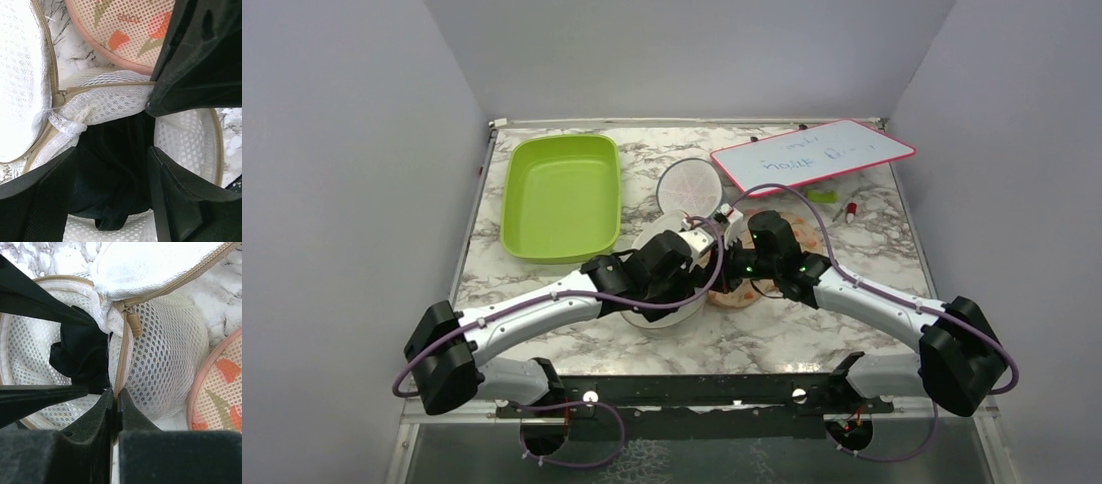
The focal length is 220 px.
Looking through the camera, the unzipped laundry bag at (x=163, y=358) is about sixteen centimetres away.
The depth at the surface at (x=134, y=330) is fourteen centimetres.
The distance between the lens and the surface at (x=33, y=283) is twelve centimetres.
